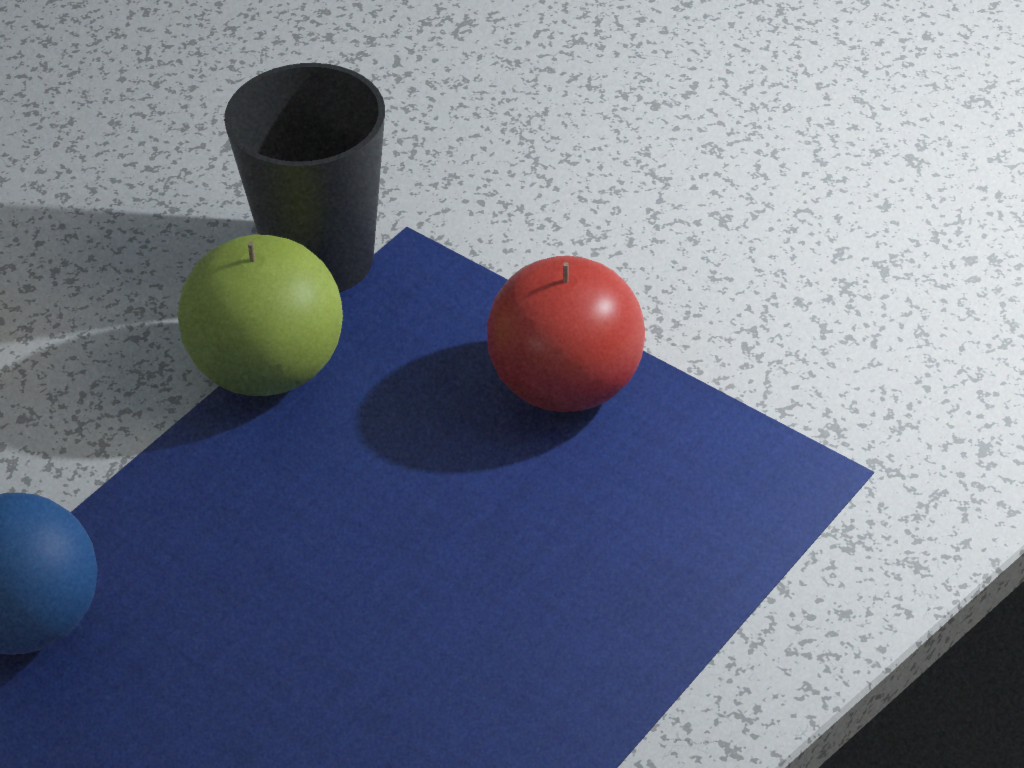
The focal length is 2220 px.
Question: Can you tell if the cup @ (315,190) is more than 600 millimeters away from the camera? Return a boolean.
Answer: True

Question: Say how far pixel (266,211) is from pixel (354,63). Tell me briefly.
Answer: It's about 193 millimeters.

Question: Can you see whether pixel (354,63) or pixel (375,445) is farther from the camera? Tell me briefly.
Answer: It's pixel (354,63).

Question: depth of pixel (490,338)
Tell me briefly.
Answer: Maybe 999 millimeters.

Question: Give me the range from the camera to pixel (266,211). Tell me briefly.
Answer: Roughly 1036 millimeters from the viewpoint.

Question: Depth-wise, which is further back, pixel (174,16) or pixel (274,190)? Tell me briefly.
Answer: The more distant is pixel (174,16).

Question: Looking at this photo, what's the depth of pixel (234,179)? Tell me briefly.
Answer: Approximately 1139 millimeters.

